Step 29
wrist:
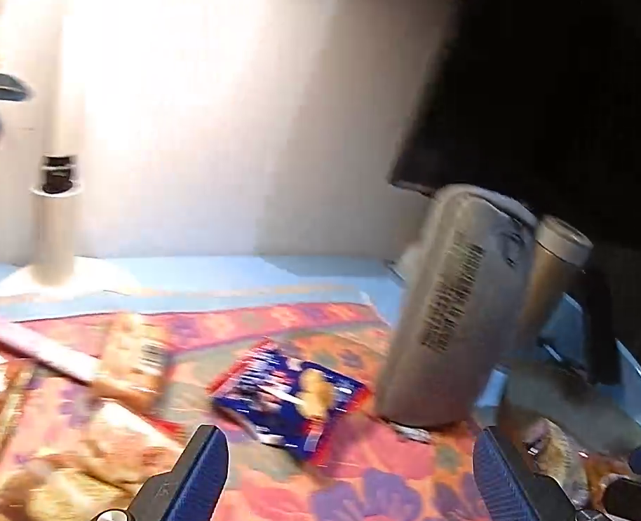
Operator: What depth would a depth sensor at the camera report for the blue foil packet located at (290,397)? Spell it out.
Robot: Thirty-one centimetres
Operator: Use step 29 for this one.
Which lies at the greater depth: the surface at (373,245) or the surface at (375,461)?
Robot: The surface at (373,245)
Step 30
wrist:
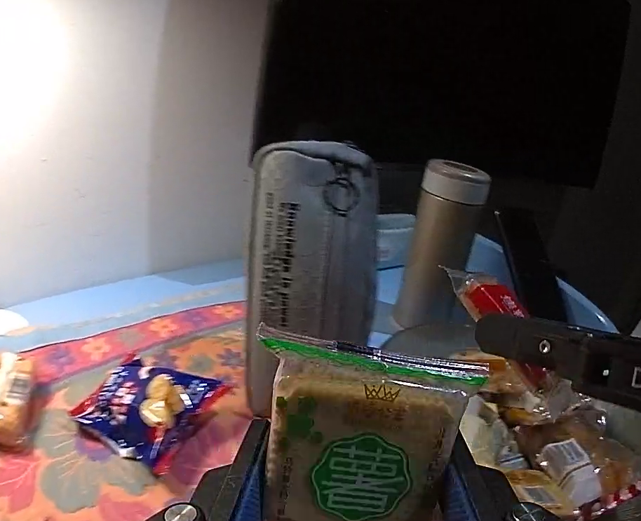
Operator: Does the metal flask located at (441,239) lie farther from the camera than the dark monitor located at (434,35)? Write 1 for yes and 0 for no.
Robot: 0
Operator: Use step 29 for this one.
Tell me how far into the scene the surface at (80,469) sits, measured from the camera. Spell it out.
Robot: Twenty-one centimetres
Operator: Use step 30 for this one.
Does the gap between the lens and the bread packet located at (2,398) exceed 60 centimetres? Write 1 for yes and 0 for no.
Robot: 0
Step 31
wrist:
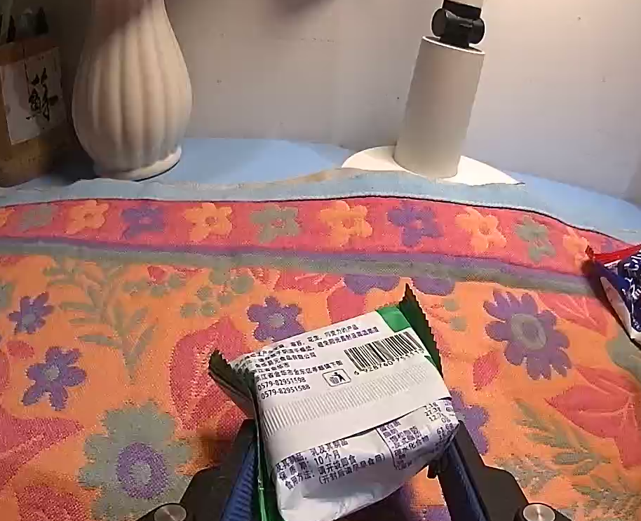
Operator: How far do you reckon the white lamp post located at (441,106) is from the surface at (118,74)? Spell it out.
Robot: Twenty-two centimetres
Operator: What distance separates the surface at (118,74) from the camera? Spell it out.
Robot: Twenty-five centimetres
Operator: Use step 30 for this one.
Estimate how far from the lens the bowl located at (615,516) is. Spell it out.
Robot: Twenty-two centimetres
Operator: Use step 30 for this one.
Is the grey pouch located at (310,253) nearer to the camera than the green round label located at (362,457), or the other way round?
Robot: The green round label
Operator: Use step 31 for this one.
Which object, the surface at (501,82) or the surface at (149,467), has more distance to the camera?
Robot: The surface at (501,82)
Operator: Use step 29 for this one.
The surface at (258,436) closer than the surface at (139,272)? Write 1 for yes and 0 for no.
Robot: 1
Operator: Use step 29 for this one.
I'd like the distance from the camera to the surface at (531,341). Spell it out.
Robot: Forty-nine centimetres
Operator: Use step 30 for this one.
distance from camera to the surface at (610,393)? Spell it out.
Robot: Ten centimetres
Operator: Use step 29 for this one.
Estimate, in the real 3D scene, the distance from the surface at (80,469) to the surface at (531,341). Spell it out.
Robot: Fifty centimetres
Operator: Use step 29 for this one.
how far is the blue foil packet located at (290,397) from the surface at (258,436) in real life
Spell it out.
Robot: Four centimetres
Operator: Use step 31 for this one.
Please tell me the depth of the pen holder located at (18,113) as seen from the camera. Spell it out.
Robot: Twenty-seven centimetres
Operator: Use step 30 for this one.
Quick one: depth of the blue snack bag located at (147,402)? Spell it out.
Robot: Twenty-eight centimetres
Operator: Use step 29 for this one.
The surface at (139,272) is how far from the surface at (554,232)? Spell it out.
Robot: Forty-seven centimetres
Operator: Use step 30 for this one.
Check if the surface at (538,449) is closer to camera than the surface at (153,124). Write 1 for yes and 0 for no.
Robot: 1
